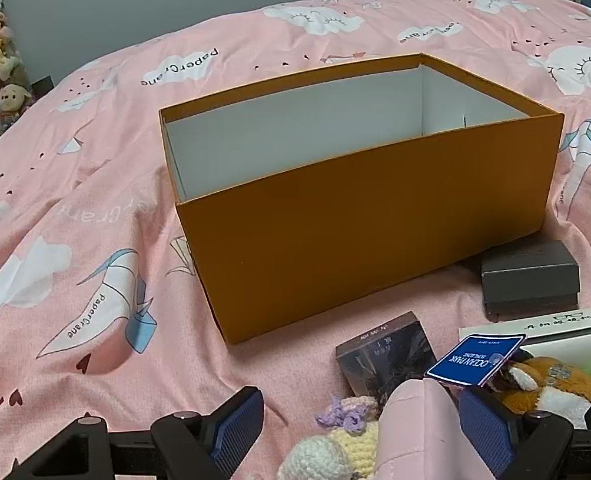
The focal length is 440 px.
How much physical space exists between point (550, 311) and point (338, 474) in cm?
20.1

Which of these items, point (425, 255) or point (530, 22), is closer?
point (425, 255)

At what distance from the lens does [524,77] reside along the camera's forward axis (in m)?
0.502

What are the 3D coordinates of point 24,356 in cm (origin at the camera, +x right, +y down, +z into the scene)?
(-20.6, 7.8, 27.5)

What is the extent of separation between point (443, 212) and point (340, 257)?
0.271 ft

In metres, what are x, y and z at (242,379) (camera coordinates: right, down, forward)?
(-0.037, 0.092, 0.283)

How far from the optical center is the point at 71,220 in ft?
1.350

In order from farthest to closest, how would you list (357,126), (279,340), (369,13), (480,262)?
1. (369,13)
2. (357,126)
3. (480,262)
4. (279,340)

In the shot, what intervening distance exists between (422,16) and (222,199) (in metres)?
0.968

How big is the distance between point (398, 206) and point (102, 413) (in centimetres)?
23.4

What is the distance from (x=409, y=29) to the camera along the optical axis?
2.903 ft

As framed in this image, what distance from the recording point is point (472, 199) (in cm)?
30.6

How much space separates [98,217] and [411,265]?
1.027 feet

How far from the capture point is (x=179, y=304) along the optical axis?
34.4 centimetres

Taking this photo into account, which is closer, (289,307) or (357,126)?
(289,307)

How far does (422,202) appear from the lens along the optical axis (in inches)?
11.51

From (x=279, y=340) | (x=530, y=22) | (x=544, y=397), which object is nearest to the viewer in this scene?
(x=544, y=397)

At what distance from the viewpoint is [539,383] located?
17.0cm

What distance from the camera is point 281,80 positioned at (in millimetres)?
426

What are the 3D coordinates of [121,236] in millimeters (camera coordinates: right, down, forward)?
(-163, -6, 390)

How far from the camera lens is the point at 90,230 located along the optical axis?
0.408 meters

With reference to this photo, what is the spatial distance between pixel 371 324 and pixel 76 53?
2233mm

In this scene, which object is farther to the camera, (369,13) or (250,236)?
(369,13)
